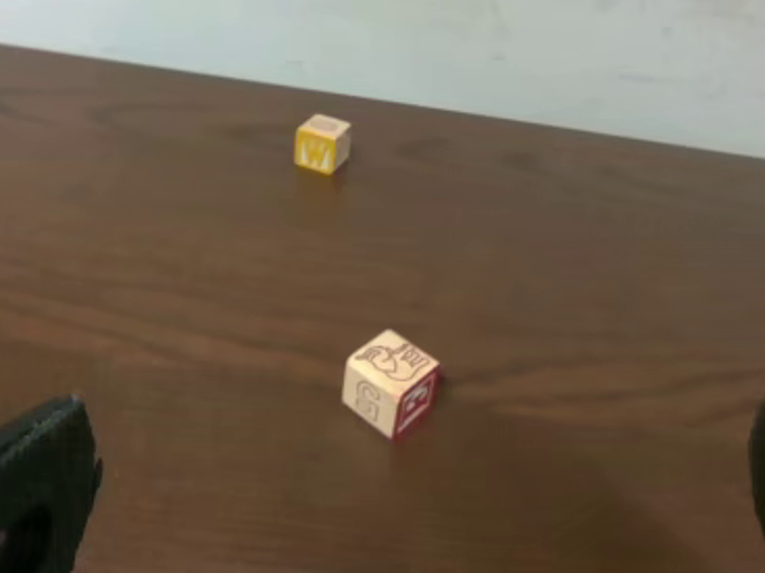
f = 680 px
Q: Where does the block @ (392, 371) sit laterally compared with the fingertips?
A: left 1.0 cm
Q: How far is the block @ (392, 371) in front of your fingers, counting only the direction they point?
[a] 16.3 cm
[b] 7.5 cm
A: [a] 16.3 cm
